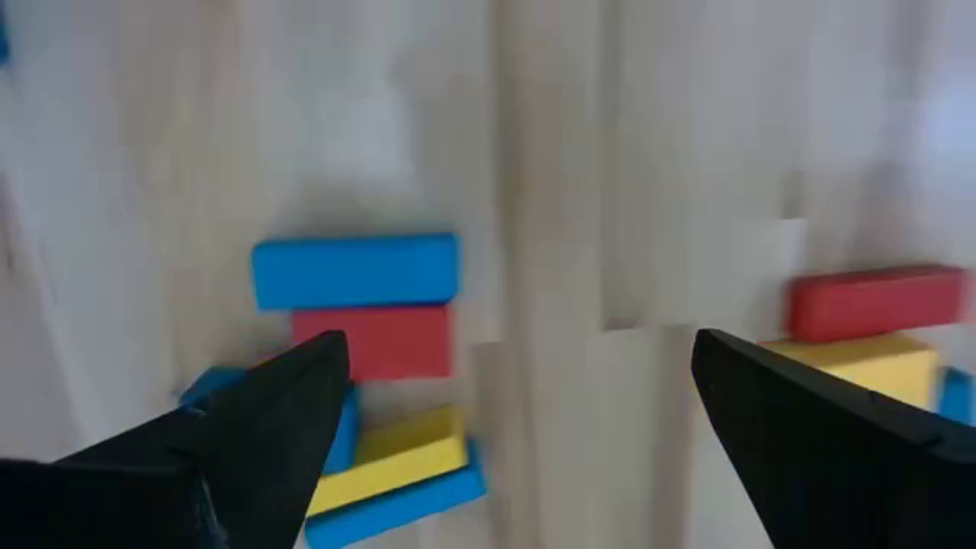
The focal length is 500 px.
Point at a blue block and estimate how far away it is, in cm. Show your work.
Pixel: (337, 273)
Edges: (254, 276), (458, 267)
Apparent size = √((458 - 254)² + (276 - 267)²) = 204 px
True size ≈ 7.1 cm
Distance = focal length · true size / apparent size = 500 · 7.1 / 204 = 17.4 cm
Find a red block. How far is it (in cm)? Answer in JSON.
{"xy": [398, 336], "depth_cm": 18.5}
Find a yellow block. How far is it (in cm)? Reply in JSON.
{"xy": [412, 450], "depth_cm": 19.0}
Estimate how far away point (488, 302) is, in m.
0.200
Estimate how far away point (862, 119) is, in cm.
19.5
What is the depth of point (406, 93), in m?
0.177
